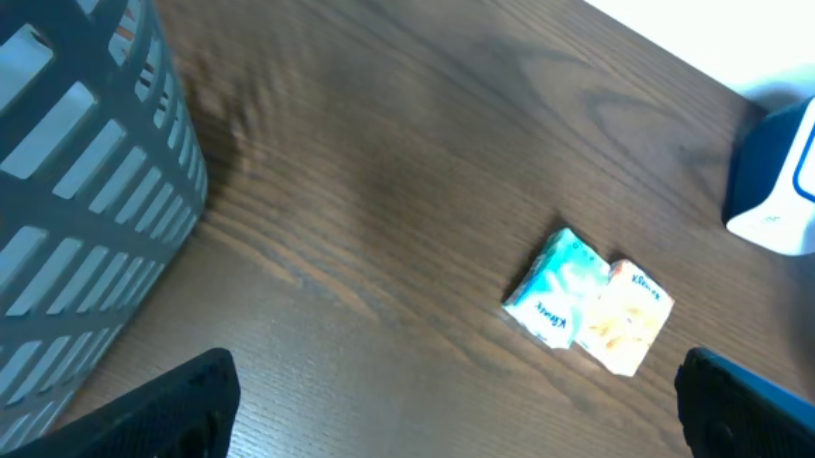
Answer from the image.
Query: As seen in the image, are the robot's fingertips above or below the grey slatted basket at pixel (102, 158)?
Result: The robot's fingertips appear below the grey slatted basket at pixel (102, 158) in the image.
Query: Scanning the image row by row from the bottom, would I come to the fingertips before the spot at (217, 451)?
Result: No.
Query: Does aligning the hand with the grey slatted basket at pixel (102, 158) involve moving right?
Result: No
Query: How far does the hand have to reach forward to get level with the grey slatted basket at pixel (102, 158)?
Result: Still 10.4 cm.
